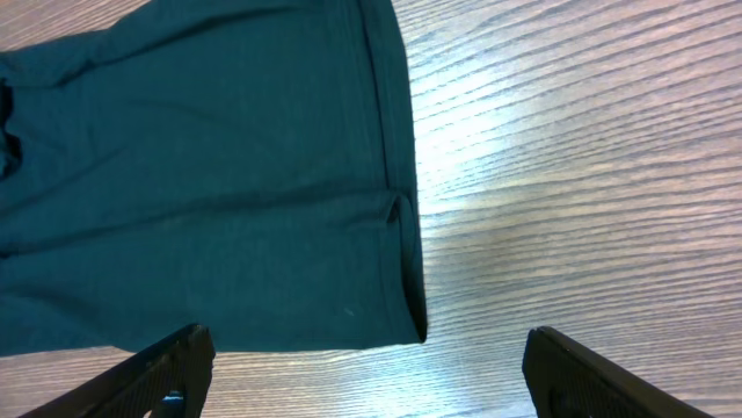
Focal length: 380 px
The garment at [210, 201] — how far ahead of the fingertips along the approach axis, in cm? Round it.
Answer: 23
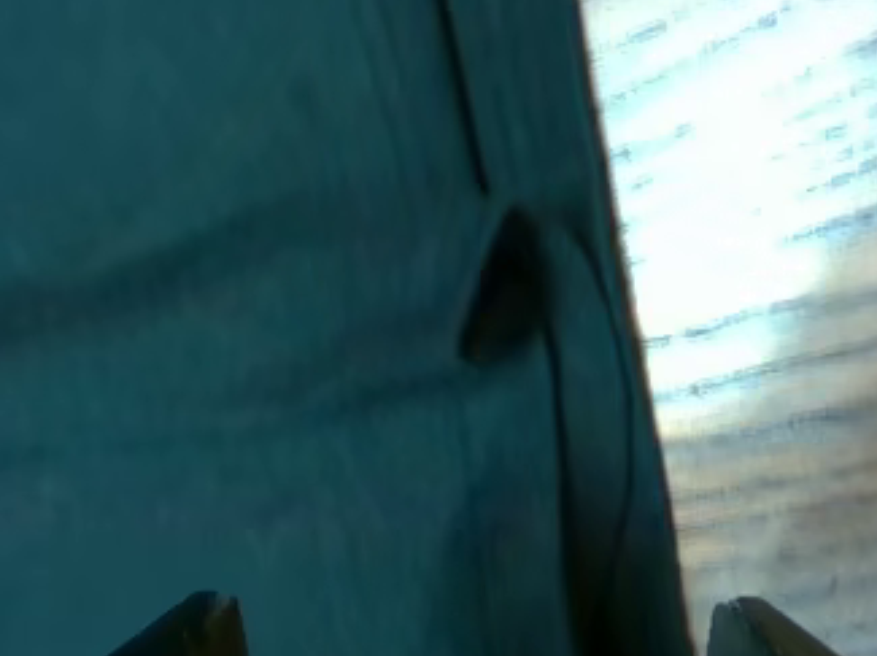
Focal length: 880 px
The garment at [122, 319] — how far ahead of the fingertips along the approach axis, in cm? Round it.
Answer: 10
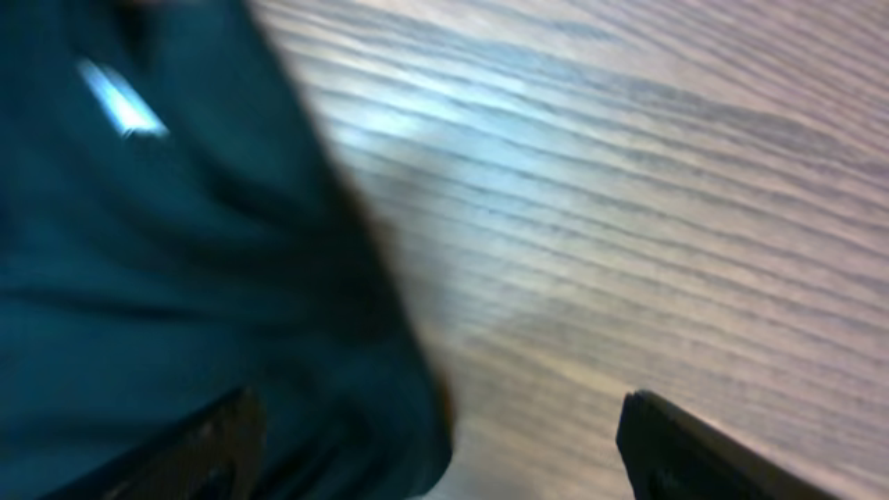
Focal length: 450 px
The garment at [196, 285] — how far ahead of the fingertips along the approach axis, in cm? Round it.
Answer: 7
